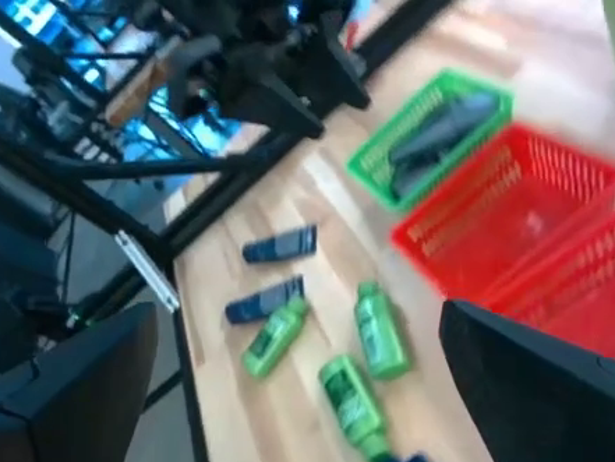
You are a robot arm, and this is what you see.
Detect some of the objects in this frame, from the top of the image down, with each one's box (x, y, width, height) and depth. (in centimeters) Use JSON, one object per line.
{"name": "green plastic basket", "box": [347, 70, 166, 142], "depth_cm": 52.1}
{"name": "dark blue object", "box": [241, 225, 76, 39], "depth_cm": 57.7}
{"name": "dark blue object", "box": [225, 275, 80, 49], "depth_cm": 54.9}
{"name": "green bottle", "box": [354, 281, 57, 99], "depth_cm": 39.9}
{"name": "green bottle", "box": [243, 297, 65, 81], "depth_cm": 49.9}

